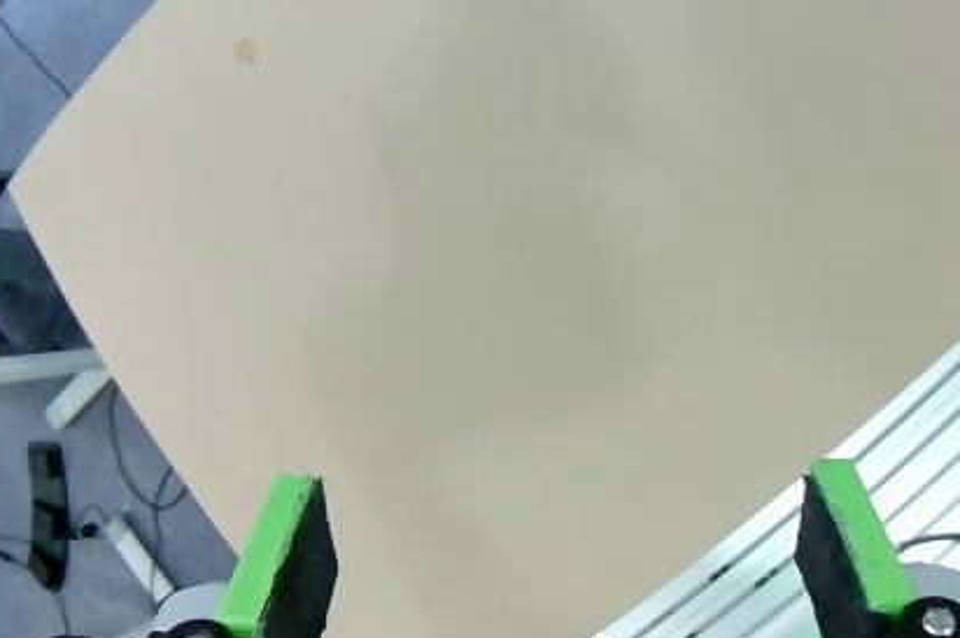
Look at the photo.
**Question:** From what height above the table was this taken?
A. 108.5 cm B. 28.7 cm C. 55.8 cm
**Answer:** C

